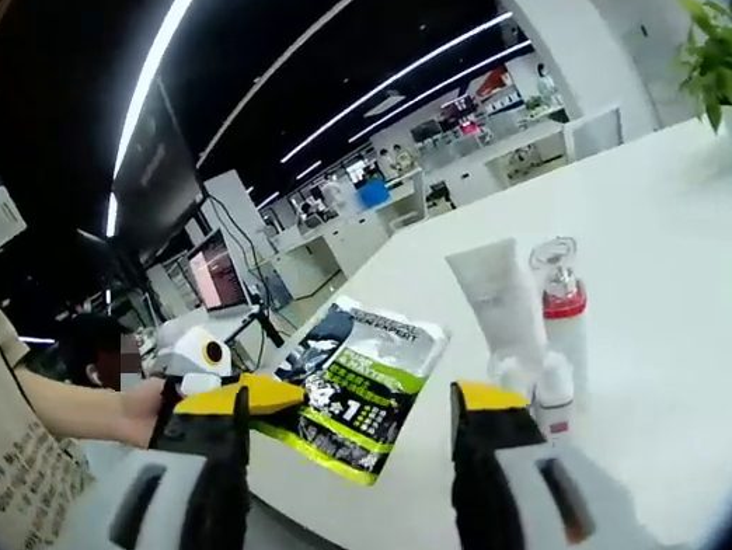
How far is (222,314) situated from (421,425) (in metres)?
0.762

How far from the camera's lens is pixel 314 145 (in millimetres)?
5199

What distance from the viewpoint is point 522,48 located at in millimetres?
3640

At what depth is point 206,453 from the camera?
6.1 cm

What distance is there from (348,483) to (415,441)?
93 millimetres

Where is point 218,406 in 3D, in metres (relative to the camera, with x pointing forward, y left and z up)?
(0.086, 0.050, -0.047)

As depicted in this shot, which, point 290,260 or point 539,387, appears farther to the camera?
point 290,260

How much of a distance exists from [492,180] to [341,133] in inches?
154.24

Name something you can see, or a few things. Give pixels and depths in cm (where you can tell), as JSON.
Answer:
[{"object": "red collar", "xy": [561, 309], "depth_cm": 18.5}, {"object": "white tube", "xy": [497, 295], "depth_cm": 22.1}, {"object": "potted plant", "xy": [729, 51]}, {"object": "white table", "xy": [687, 258]}]

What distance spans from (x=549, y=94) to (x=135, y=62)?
18.462ft

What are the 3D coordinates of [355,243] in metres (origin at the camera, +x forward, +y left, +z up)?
(3.111, 0.111, 0.334)

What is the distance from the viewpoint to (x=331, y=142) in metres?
5.278

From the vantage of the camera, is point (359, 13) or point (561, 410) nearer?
point (561, 410)

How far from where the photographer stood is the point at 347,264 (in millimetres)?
3303

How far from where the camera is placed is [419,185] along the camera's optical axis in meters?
2.299

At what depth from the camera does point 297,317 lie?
348.9 cm

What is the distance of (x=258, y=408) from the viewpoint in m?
0.171

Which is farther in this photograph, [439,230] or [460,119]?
[460,119]
